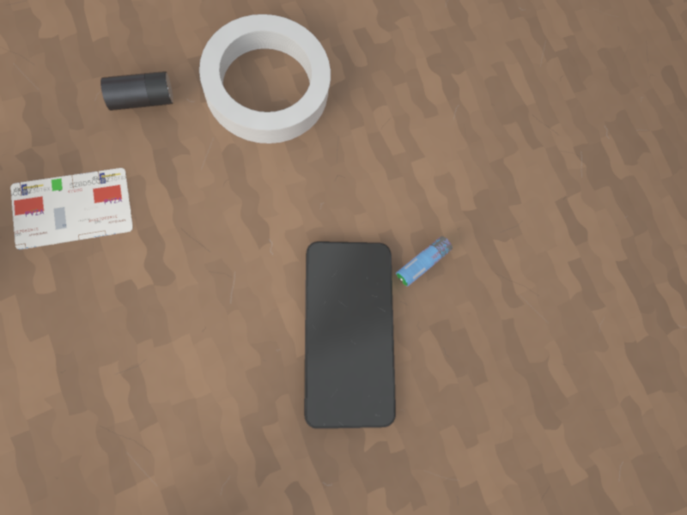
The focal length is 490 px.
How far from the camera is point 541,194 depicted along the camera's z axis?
43.9 centimetres

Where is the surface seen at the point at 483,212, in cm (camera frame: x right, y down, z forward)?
(12.2, -3.9, 42.9)

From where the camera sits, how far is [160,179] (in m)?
0.403

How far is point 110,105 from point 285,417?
28.2cm

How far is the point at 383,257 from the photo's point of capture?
40.1 cm

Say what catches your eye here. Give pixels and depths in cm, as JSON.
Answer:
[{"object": "card", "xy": [70, 208], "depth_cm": 38.9}, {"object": "phone", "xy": [349, 336], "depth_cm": 38.4}, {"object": "battery", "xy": [136, 90], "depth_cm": 39.2}]

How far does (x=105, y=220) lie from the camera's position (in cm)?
39.0

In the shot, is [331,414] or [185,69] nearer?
[331,414]

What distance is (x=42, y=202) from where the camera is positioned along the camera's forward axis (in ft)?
1.270

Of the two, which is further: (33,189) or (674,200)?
(674,200)

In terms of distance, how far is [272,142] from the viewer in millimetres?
419

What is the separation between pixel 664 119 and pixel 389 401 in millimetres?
375

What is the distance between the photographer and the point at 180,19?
43.7cm

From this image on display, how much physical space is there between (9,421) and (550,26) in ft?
1.874

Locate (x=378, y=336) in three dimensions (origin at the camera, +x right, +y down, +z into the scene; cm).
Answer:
(2.7, 6.2, 38.6)

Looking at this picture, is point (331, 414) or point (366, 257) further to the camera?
point (366, 257)

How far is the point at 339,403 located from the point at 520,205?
231 millimetres

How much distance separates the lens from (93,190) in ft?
1.292
